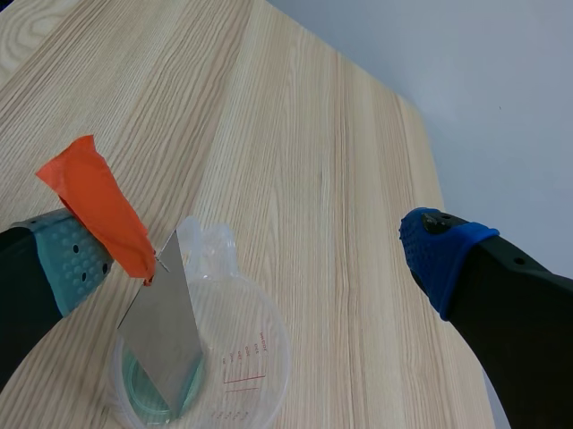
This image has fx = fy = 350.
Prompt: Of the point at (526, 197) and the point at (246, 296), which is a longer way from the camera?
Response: the point at (526, 197)

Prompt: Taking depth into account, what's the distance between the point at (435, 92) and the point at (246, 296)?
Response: approximately 62.0 centimetres

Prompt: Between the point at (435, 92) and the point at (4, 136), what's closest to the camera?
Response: the point at (4, 136)

